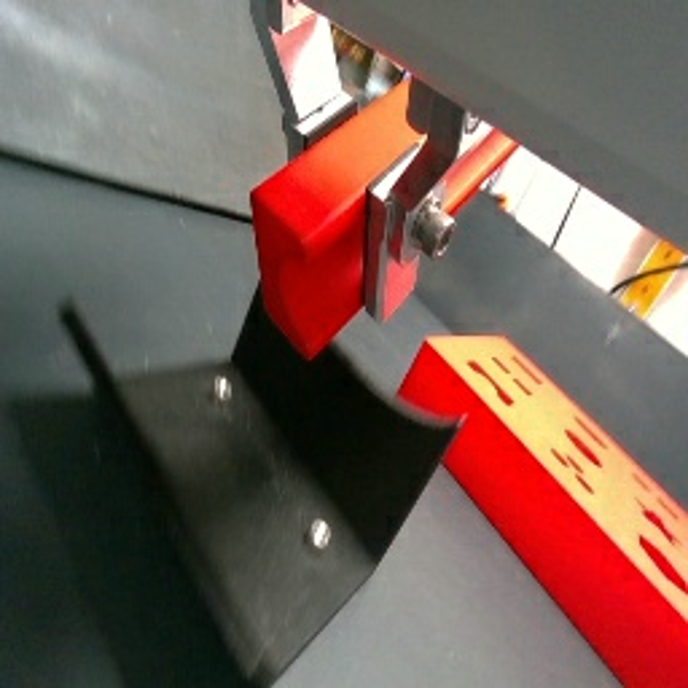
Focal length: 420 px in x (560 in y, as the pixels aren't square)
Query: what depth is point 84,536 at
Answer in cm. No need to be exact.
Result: about 14 cm
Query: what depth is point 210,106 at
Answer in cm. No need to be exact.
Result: about 41 cm
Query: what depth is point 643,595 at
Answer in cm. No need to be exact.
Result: about 25 cm
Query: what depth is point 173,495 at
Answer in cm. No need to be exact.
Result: about 16 cm
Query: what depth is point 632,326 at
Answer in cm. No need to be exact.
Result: about 51 cm
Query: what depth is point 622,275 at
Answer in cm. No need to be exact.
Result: about 57 cm
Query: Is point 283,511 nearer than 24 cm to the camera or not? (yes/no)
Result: yes
